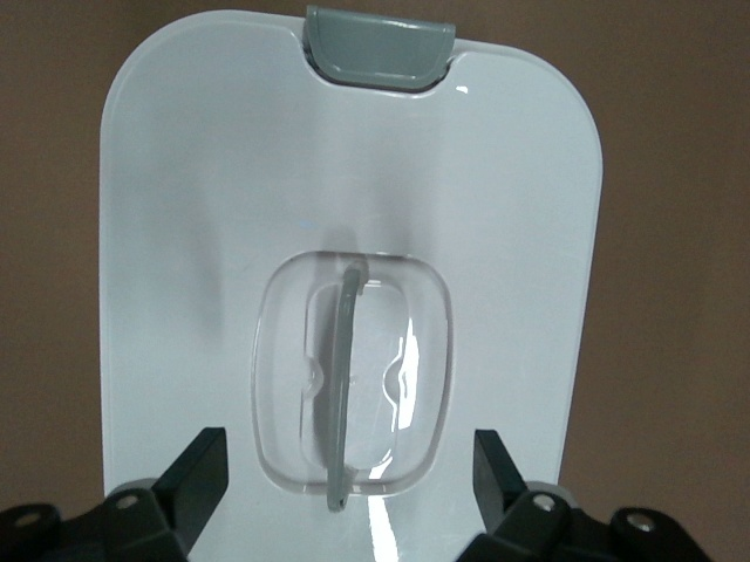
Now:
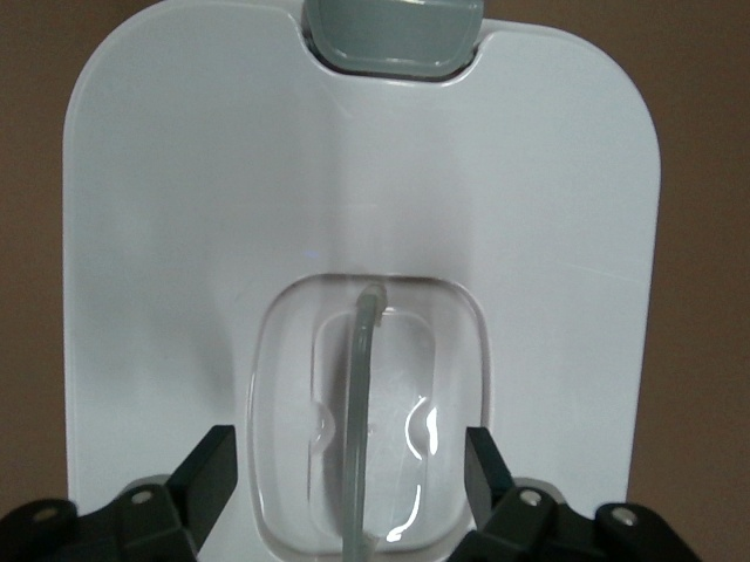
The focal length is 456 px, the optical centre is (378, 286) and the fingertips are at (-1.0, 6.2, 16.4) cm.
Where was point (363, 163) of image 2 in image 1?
[352, 159]
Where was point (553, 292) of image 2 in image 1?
[508, 272]
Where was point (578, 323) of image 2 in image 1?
[527, 299]
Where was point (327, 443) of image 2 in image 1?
[317, 391]
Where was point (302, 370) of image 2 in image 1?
[298, 330]
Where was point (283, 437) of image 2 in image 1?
[280, 386]
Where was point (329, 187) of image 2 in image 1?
[323, 179]
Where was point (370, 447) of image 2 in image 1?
[351, 395]
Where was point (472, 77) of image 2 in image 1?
[445, 90]
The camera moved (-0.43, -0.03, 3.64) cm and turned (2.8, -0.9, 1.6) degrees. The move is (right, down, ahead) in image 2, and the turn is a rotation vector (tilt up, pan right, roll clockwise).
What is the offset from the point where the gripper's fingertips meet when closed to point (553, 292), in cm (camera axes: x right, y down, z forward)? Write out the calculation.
Match in image 1: (508, 272)
Lens distortion: small
Corrected for the turn = (508, 272) rotated by (-2.8, 0.9, -1.6) degrees = (516, 291)
Parallax in x = 516 − 553 = -37 px
Pixels from centre = 516 − 378 = 138 px
Depth = (focal length × move right − pixels from centre × move ahead) / parallax = (456 × (-0.43) − 138 × 3.64) / (-37) = (-196.08 − 502.32) / (-37) = -698.4 / (-37) = 18.9 cm
Right of the camera = (x − centre x) × depth / focal length = (553 − 378) × 18.9 / 456 = 7.3 cm
Down from the camera = (y − centre y) × depth / focal length = (292 − 286) × 18.9 / 456 = 0.2 cm
Offset = (right, down, depth) − fingertips = (7.3, 0.2, 18.9) − (-1.0, 6.2, 16.4) = (8.3, -6.0, 2.5) cm
Between the fingers? no
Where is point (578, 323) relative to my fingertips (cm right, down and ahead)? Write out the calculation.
Match in image 1: (527, 299)
Lens distortion: small
Corrected for the turn = (527, 299) rotated by (-2.8, 0.9, -1.6) degrees = (536, 317)
Parallax in x = 536 − 578 = -42 px
Pixels from centre = 536 − 378 = 158 px
Depth = (focal length × move right − pixels from centre × move ahead) / parallax = (456 × (-0.43) − 158 × 3.64) / (-42) = (-196.08 − 575.12) / (-42) = -771.2 / (-42) = 18.4 cm
Right of the camera = (x − centre x) × depth / focal length = (578 − 378) × 18.4 / 456 = 8.1 cm
Down from the camera = (y − centre y) × depth / focal length = (323 − 286) × 18.4 / 456 = 1.5 cm
Offset = (right, down, depth) − fingertips = (8.1, 1.5, 18.4) − (-1.0, 6.2, 16.4) = (9.1, -4.7, 2.0) cm
Between the fingers? no
